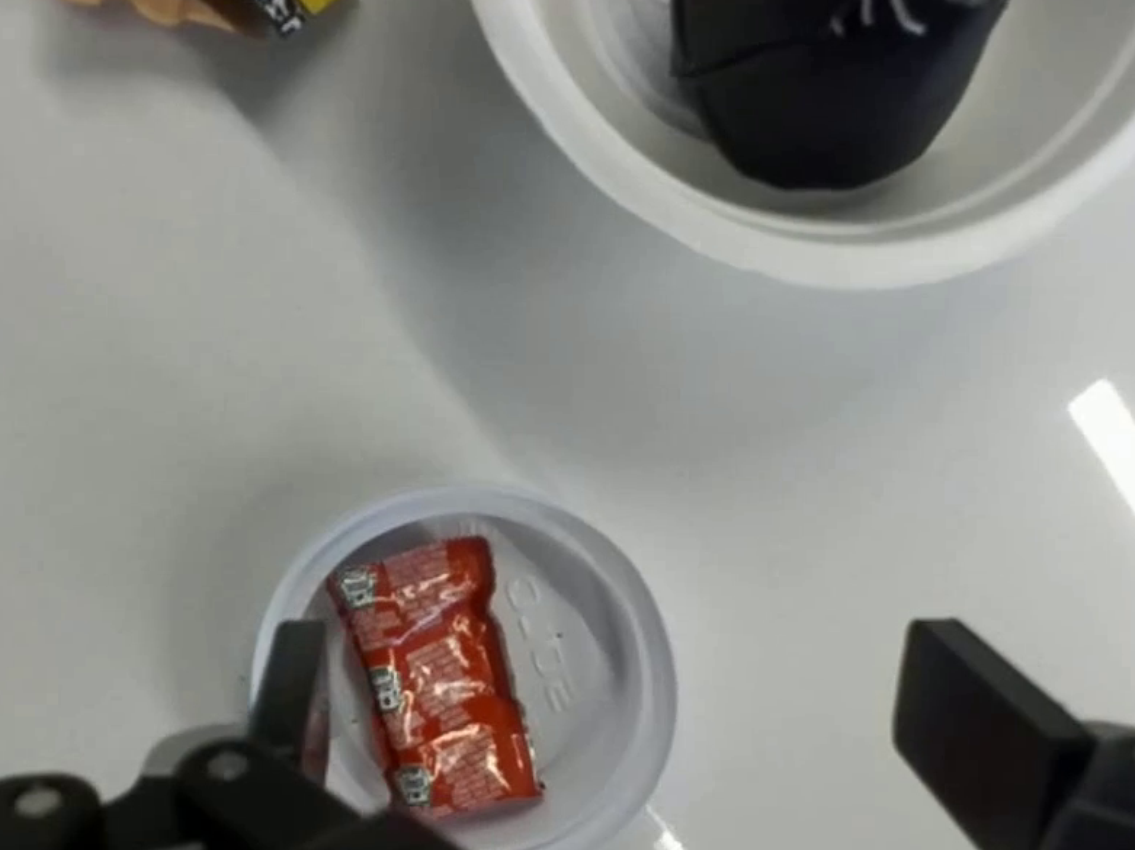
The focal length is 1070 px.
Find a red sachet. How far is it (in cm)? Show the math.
Pixel: (442, 692)
Endpoints: (406, 551), (474, 813)
Size in pixels = sqrt((474 - 406)^2 + (813 - 551)^2) = 271 px
Actual size: about 6.0 cm
Depth = focal length * actual size / size in pixels = 1070 * 6.0 / 271 = 23.7 cm
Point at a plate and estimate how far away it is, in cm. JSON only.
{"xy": [606, 721], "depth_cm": 24.0}
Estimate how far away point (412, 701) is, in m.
0.229
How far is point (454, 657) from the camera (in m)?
0.233
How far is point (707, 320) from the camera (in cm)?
24.4
